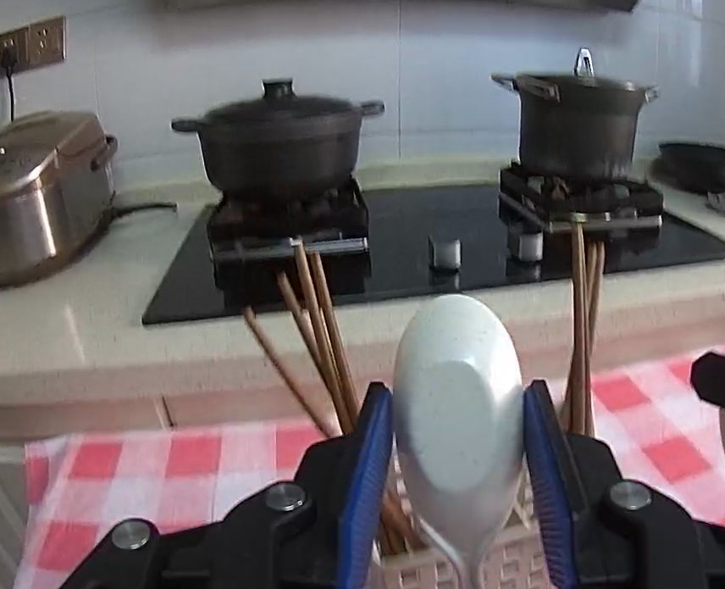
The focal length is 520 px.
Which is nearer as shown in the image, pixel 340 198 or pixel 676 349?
pixel 676 349

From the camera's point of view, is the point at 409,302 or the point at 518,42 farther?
the point at 518,42

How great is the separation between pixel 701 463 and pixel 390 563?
363mm

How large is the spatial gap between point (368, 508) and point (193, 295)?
525 mm

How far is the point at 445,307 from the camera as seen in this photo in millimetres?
129

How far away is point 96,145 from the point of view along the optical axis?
2.492ft

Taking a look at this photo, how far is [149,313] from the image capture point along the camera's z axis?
0.540 m

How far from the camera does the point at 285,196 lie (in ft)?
2.206

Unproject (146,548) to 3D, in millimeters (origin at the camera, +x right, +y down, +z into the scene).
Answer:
(-36, 40, 72)

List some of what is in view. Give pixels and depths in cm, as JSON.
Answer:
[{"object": "red-checked tablecloth", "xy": [123, 476], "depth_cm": 45.8}, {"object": "pan", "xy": [724, 163], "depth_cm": 84.0}, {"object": "pale grey-white spoon", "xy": [457, 434], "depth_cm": 11.1}, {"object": "rice cooker", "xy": [30, 197], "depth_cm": 60.9}, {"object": "black hob", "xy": [445, 256], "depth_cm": 58.9}]

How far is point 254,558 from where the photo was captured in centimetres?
7.0

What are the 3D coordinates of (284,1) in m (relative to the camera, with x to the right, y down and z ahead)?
(-0.168, -0.540, 0.865)

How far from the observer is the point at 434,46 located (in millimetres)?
933

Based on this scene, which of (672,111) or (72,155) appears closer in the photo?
(72,155)

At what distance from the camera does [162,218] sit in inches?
34.94

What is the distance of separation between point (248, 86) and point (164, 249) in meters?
0.381

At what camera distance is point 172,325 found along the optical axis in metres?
0.528

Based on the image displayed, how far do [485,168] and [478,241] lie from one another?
0.389 m
